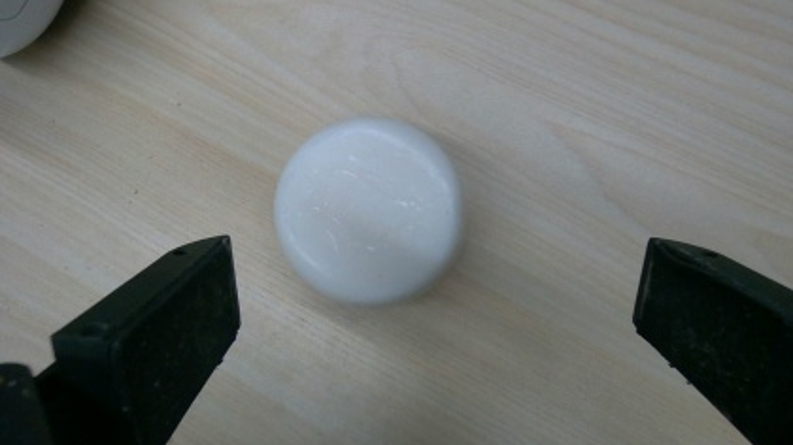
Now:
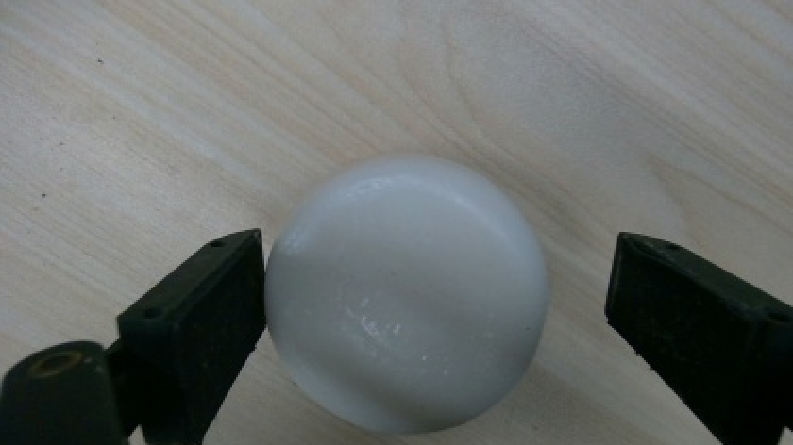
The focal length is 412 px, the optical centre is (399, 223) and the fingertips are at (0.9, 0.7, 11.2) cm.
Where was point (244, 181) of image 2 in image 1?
[266, 169]
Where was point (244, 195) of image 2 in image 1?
[265, 177]
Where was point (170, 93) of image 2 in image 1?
[221, 118]
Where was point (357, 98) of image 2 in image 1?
[341, 108]
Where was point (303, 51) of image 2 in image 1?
[303, 82]
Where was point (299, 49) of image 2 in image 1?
[300, 82]
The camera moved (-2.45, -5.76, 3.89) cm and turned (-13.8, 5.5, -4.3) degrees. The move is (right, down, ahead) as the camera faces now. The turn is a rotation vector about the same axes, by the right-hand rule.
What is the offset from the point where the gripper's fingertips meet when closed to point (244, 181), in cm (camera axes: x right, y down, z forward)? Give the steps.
Same point in image 1: (266, 169)
Lens distortion: small
Corrected for the turn = (266, 169) rotated by (13.8, -5.5, 4.3) degrees = (219, 46)
Shift in y = 46 - 181 = -135 px
Pixels from centre = 46 - 223 = -177 px
Depth = (focal length * move down - pixels from centre * move ahead) / shift = (412 * (-5.76) - (-177) * 3.89) / (-135) = (-2373.12 - (-688.53)) / (-135) = -1684.59 / (-135) = 12.5 cm
Right of the camera = (x - centre x) * depth / focal length = (244 - 399) * 12.5 / 412 = -4.7 cm
Down from the camera = (y - centre y) * depth / focal length = (181 - 223) * 12.5 / 412 = -1.3 cm
Offset = (right, down, depth) - fingertips = (-4.7, -1.3, 12.5) - (0.9, 0.7, 11.2) = (-5.6, -2.0, 1.3) cm
Would closing now pinch that exact spot? no
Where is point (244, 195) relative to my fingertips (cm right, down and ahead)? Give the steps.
Same point in image 1: (265, 177)
Lens distortion: small
Corrected for the turn = (265, 177) rotated by (13.8, -5.5, 4.3) degrees = (218, 55)
Shift in y = 55 - 195 = -140 px
Pixels from centre = 55 - 223 = -168 px
Depth = (focal length * move down - pixels from centre * move ahead) / shift = (412 * (-5.76) - (-168) * 3.89) / (-140) = (-2373.12 - (-653.52)) / (-140) = -1719.6 / (-140) = 12.3 cm
Right of the camera = (x - centre x) * depth / focal length = (244 - 399) * 12.3 / 412 = -4.6 cm
Down from the camera = (y - centre y) * depth / focal length = (195 - 223) * 12.3 / 412 = -0.8 cm
Offset = (right, down, depth) - fingertips = (-4.6, -0.8, 12.3) - (0.9, 0.7, 11.2) = (-5.5, -1.5, 1.1) cm
Would closing now pinch that exact spot? no
